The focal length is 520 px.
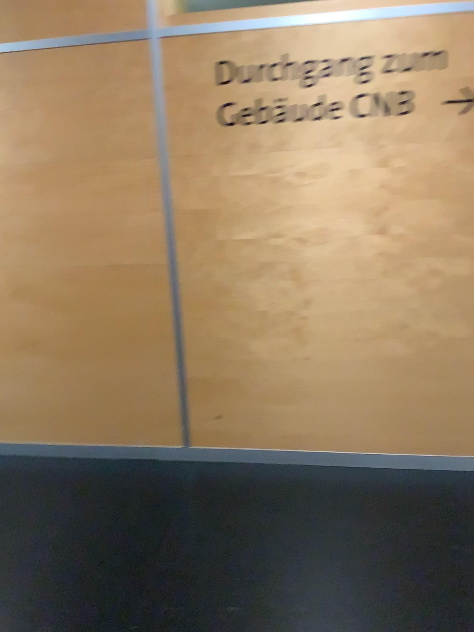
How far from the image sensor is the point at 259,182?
2.40 m

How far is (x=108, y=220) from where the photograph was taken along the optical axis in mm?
2533

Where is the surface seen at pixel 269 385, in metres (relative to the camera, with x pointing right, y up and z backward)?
(0.17, -0.39, -2.65)

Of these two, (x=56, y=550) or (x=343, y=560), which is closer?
(x=343, y=560)

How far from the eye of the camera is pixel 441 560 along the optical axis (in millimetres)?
1993

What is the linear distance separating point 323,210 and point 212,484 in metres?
1.43

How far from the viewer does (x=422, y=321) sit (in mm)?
2467

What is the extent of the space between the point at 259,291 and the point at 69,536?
1.37 metres

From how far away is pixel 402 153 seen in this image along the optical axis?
2.29m

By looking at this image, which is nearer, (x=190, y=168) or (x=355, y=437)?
(x=190, y=168)

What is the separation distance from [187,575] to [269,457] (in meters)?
0.88

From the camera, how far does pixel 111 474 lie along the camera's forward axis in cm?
270

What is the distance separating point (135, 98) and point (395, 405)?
1.90 metres

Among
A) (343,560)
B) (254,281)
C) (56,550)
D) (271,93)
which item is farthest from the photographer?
(254,281)

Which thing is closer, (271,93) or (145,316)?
(271,93)

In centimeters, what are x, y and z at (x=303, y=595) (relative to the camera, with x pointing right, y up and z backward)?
(24, -102, -186)

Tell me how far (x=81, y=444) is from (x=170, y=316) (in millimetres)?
919

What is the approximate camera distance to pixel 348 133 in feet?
7.53

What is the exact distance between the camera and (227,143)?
7.78 ft

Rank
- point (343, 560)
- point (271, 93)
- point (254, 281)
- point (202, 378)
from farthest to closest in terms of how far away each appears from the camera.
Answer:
point (202, 378) → point (254, 281) → point (271, 93) → point (343, 560)

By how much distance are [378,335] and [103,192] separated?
148 centimetres

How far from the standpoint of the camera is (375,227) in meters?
2.38

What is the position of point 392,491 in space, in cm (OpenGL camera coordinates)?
(74, -86, -245)
